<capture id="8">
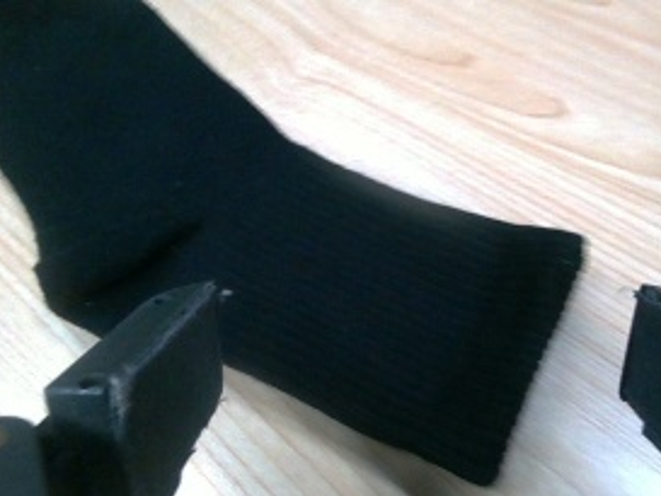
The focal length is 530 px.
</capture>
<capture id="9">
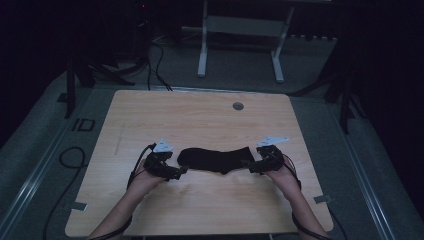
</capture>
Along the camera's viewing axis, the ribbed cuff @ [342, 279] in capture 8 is 6 inches out.
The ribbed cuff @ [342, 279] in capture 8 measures 4 inches across.
